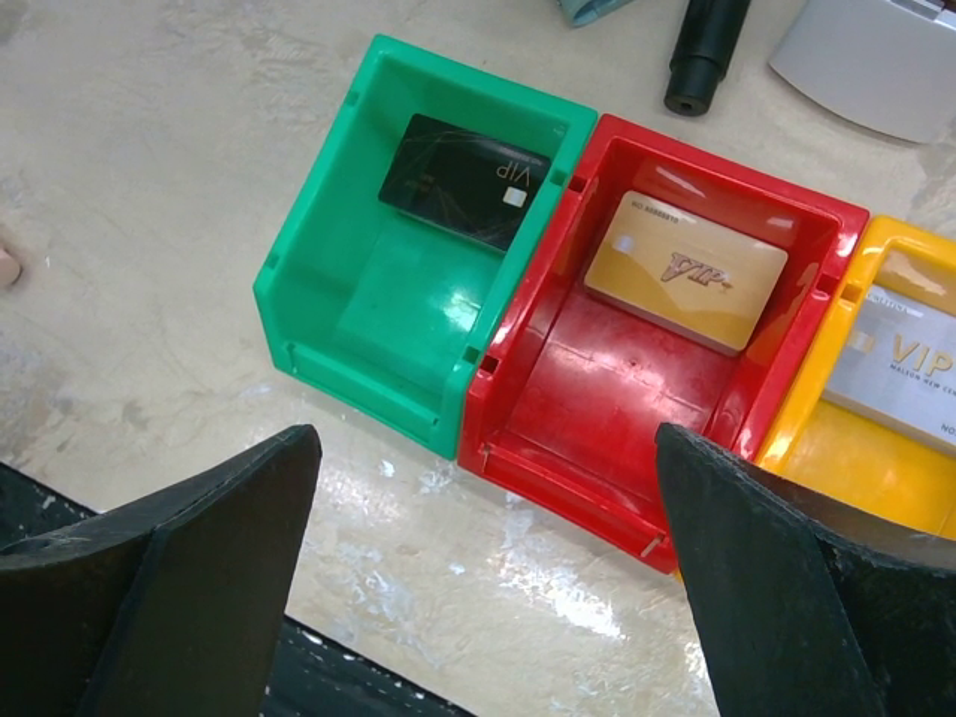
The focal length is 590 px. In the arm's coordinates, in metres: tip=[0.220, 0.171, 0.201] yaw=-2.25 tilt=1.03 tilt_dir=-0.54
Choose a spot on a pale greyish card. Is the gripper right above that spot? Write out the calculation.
Pale greyish card: pixel (894, 377)
Where the gripper would land: (560, 445)
Offset right in the image ≈ 0.160 m
Offset up in the image ≈ 0.031 m
Image right, in the arm's axes = (cos(yaw), sin(yaw)) = (cos(-2.25), sin(-2.25)) = (-0.628, -0.778)
Image up, in the arm's axes = (-sin(yaw), cos(yaw)) = (0.778, -0.628)
Move = offset right × image right + offset up × image up = 0.160 × (-0.628, -0.778) + 0.031 × (0.778, -0.628) = (-0.076, -0.144) m
Goal = tip + move = (0.220, 0.171) + (-0.076, -0.144) = (0.144, 0.027) m
Length of the move = √((-0.076)² + (-0.144)²) = 0.163 m
Lined up (within 0.02 m)? 0.163 ≥ 0.02, so no
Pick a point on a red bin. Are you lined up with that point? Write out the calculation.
Red bin: pixel (578, 380)
Where the gripper would land: (560, 445)
Offset right in the image ≈ 0.010 m
Offset up in the image ≈ 0.037 m
Image right, in the arm's axes = (cos(yaw), sin(yaw)) = (cos(-2.25), sin(-2.25)) = (-0.628, -0.778)
Image up, in the arm's axes = (-sin(yaw), cos(yaw)) = (0.778, -0.628)
Move = offset right × image right + offset up × image up = 0.010 × (-0.628, -0.778) + 0.037 × (0.778, -0.628) = (0.023, -0.031) m
Goal = tip + move = (0.220, 0.171) + (0.023, -0.031) = (0.243, 0.140) m
Length of the move = √(0.023² + (-0.031)²) = 0.039 m
Lined up (within 0.02 m)? 0.039 ≥ 0.02, so no
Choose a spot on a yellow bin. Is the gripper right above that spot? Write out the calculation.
Yellow bin: pixel (822, 447)
Where the gripper would land: (560, 445)
Offset right in the image ≈ 0.135 m
Offset up in the image ≈ -0.002 m
Image right, in the arm's axes = (cos(yaw), sin(yaw)) = (cos(-2.25), sin(-2.25)) = (-0.628, -0.778)
Image up, in the arm's axes = (-sin(yaw), cos(yaw)) = (0.778, -0.628)
Move = offset right × image right + offset up × image up = 0.135 × (-0.628, -0.778) + (-0.002) × (0.778, -0.628) = (-0.086, -0.104) m
Goal = tip + move = (0.220, 0.171) + (-0.086, -0.104) = (0.134, 0.067) m
Length of the move = √((-0.086)² + (-0.104)²) = 0.135 m
Lined up (within 0.02 m)? 0.135 ≥ 0.02, so no
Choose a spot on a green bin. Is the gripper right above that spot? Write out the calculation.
Green bin: pixel (383, 305)
Where the gripper would land: (560, 445)
Offset right in the image ≈ -0.106 m
Offset up in the image ≈ 0.084 m
Image right, in the arm's axes = (cos(yaw), sin(yaw)) = (cos(-2.25), sin(-2.25)) = (-0.628, -0.778)
Image up, in the arm's axes = (-sin(yaw), cos(yaw)) = (0.778, -0.628)
Move = offset right × image right + offset up × image up = -0.106 × (-0.628, -0.778) + 0.084 × (0.778, -0.628) = (0.132, 0.030) m
Goal = tip + move = (0.220, 0.171) + (0.132, 0.030) = (0.352, 0.201) m
Length of the move = √(0.132² + 0.030²) = 0.135 m
Lined up (within 0.02 m)? 0.135 ≥ 0.02, so no
